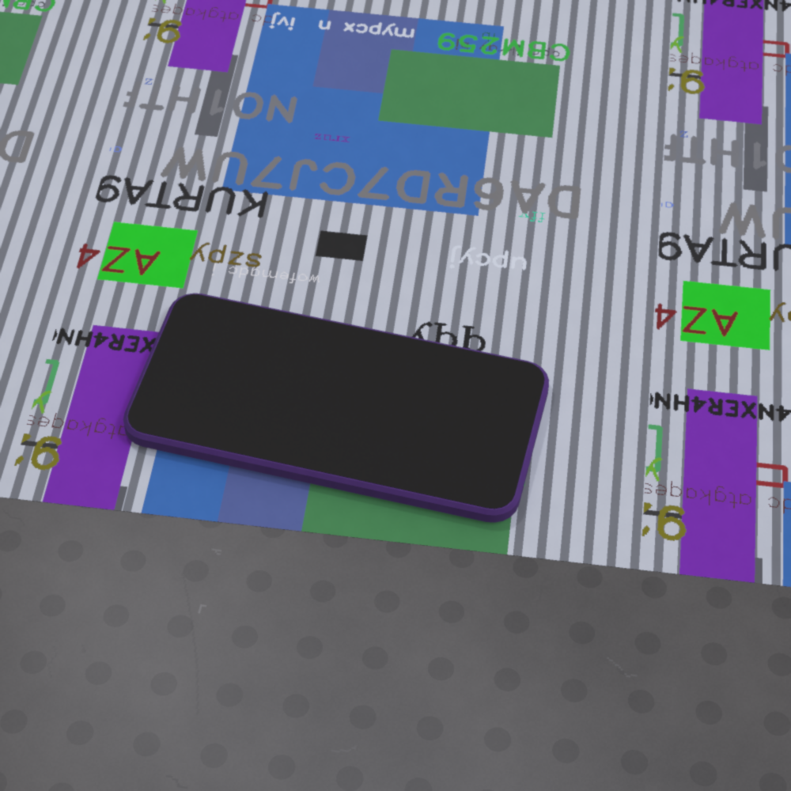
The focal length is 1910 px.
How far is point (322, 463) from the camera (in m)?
0.740
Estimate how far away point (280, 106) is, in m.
0.870
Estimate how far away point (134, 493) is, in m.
0.741
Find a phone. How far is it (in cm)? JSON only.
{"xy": [340, 406], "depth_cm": 75.7}
